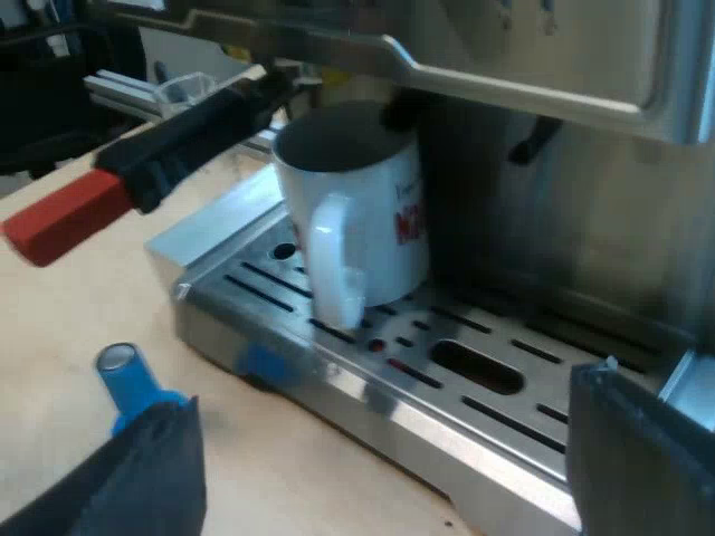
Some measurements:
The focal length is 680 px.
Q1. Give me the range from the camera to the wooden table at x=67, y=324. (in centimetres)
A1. 52.8 cm

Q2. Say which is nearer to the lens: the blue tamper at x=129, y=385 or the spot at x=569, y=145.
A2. the spot at x=569, y=145

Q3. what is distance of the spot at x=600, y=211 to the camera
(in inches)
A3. 13.5 in

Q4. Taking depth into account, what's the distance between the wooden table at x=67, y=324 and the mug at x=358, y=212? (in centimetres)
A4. 28.9 cm

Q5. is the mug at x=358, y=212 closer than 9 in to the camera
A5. no

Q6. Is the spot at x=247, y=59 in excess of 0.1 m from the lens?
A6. yes

